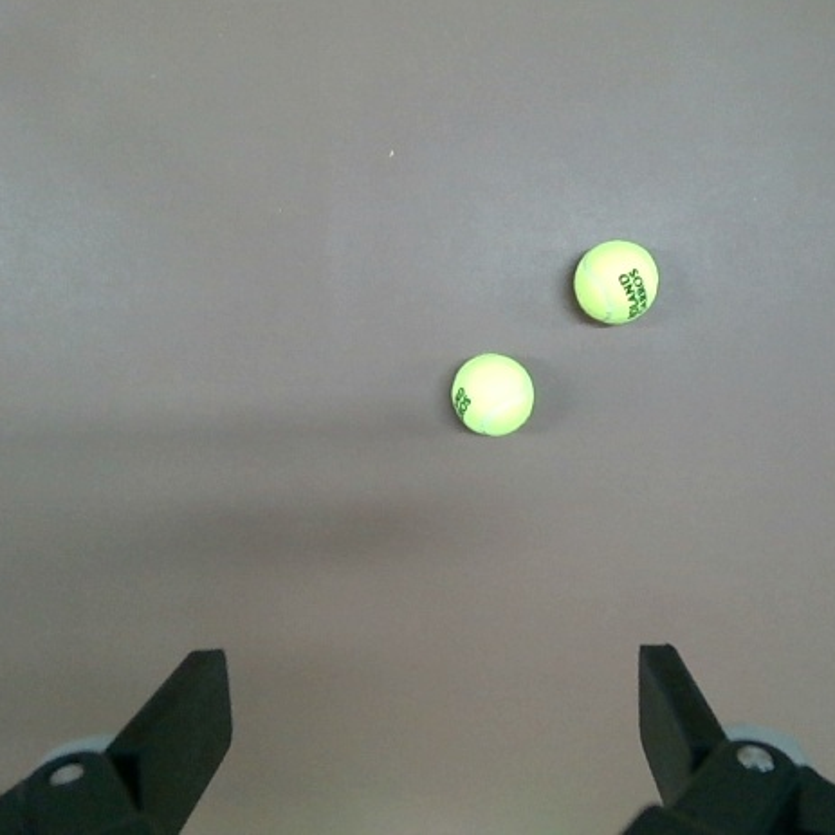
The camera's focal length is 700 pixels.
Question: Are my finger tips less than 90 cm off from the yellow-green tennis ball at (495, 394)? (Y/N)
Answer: Y

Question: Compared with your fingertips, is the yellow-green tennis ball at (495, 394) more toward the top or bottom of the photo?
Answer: top

